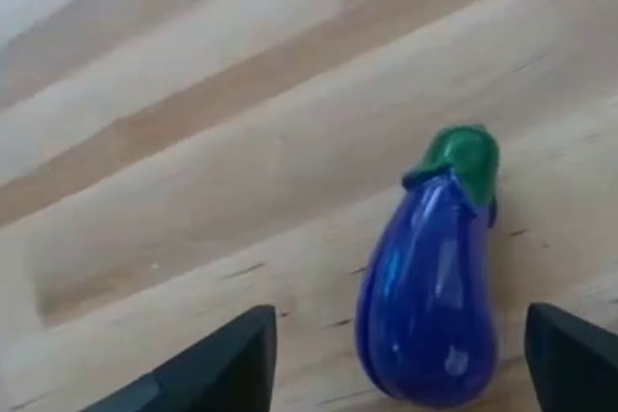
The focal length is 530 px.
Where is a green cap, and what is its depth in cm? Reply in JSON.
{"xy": [463, 157], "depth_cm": 13.4}
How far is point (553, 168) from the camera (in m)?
0.151
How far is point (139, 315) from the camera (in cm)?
18.0
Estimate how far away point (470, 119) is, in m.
0.159
